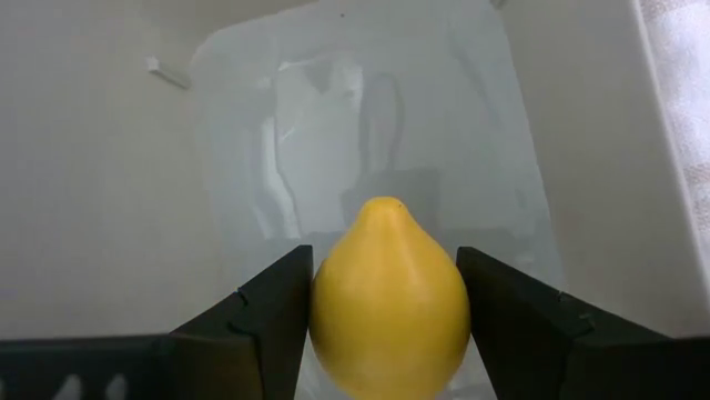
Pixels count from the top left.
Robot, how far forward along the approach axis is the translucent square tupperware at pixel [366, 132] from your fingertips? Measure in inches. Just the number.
0.9
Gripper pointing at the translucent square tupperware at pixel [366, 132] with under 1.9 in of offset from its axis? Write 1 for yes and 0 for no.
1
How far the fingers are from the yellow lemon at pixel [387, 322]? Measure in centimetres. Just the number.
3.2
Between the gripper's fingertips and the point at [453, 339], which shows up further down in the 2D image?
the point at [453, 339]
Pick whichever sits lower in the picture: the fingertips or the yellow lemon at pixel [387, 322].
the yellow lemon at pixel [387, 322]
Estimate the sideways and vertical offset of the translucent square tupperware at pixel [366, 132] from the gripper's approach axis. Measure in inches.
left: 0.3 and up: 1.4
